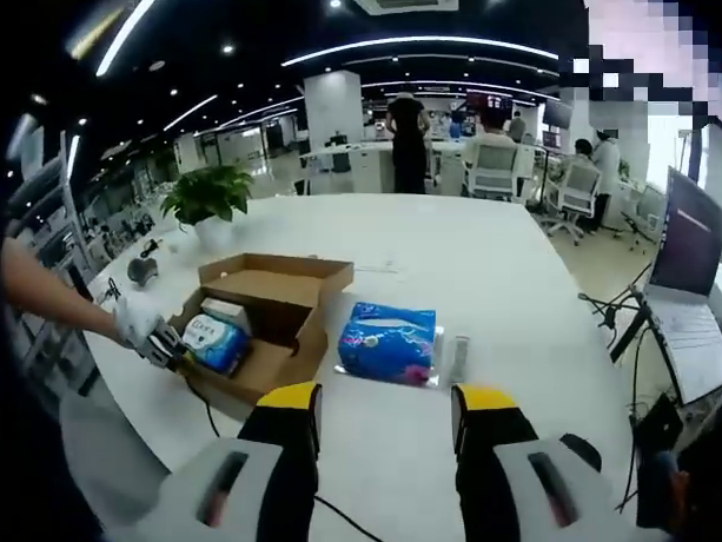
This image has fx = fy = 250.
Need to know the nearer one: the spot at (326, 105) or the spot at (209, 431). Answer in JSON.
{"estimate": "spot at (209, 431)"}

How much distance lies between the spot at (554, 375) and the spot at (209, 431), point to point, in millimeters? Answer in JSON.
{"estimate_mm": 549}

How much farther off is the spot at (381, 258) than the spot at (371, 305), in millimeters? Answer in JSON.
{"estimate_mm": 237}

